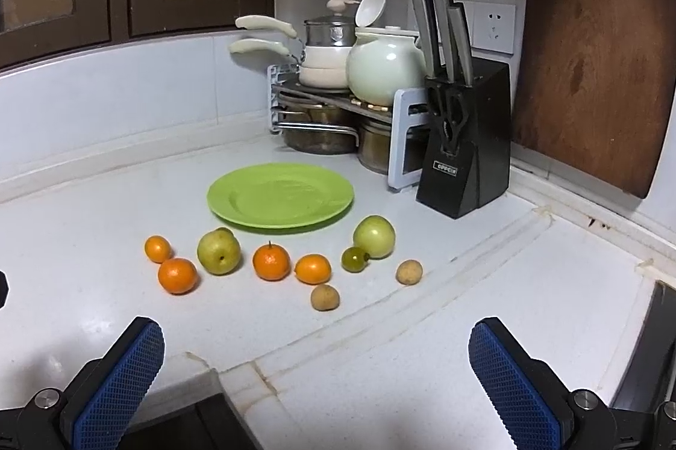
If the black knife block @ (467, 173) slid steadily rightward across the picture while the green apple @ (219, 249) stayed put, would their side-to-side gap shrink at first?
=> no
Suppose a caption reads 'the green apple appears on the right side of the black knife block @ (467, 173)'. Is the caption in error?
=> yes
Sorting detections by x descending, would the wooden cutting board @ (604, 10) come after or before an object sitting exactly at the image centre?
=> before
Suppose a toy car drives from the wooden cutting board @ (604, 10) straight to the photo's right side. Does it have to cross the middle of the photo?
=> no
